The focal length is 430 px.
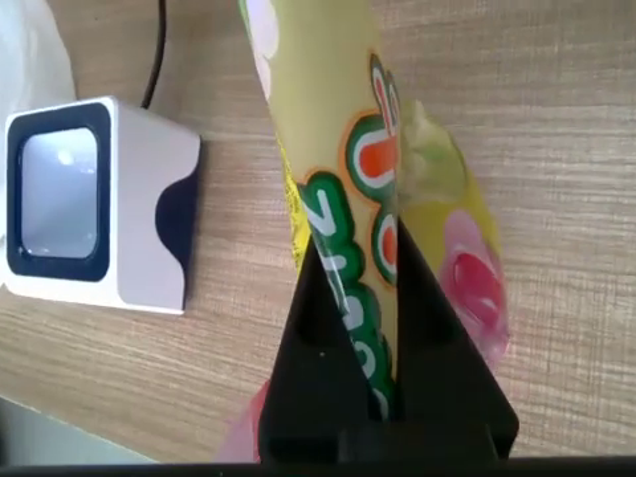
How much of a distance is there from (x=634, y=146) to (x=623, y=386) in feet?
0.305

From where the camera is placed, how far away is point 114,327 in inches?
10.83

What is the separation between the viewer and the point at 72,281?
0.696ft

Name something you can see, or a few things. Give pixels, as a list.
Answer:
- pouch [437, 199]

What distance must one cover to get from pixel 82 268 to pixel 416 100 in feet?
0.597

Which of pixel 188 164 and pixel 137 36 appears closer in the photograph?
pixel 188 164

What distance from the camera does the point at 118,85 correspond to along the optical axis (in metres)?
0.303

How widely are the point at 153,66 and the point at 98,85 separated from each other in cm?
7.1

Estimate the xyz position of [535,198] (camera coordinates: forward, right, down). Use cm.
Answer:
(18.2, 9.2, -1.7)

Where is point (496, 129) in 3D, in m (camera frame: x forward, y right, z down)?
(0.192, 0.079, -0.049)

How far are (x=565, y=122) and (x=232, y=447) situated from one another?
8.82 inches

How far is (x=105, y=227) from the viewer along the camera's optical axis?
0.204m

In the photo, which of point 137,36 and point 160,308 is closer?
point 160,308

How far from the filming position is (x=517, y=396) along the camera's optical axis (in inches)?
6.96

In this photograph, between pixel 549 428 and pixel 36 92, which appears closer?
pixel 549 428

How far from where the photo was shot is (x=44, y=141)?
226mm

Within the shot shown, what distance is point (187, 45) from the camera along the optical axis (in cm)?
27.9

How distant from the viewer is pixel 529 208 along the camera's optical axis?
0.600 feet
